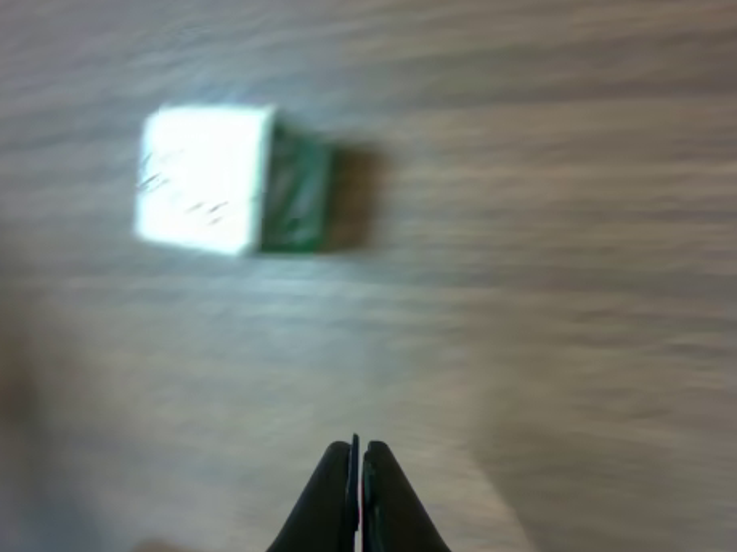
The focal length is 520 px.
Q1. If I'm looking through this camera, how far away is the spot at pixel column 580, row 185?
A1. I'd estimate 11.3cm.

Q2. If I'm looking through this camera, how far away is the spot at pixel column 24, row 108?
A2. I'd estimate 17.6cm.

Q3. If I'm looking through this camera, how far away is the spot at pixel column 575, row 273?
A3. I'd estimate 11.3cm.

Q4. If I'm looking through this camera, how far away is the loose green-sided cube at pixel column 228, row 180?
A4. I'd estimate 10.8cm.

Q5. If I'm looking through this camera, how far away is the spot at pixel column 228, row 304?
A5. I'd estimate 14.6cm.

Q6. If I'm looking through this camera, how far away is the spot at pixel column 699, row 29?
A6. I'd estimate 10.4cm.

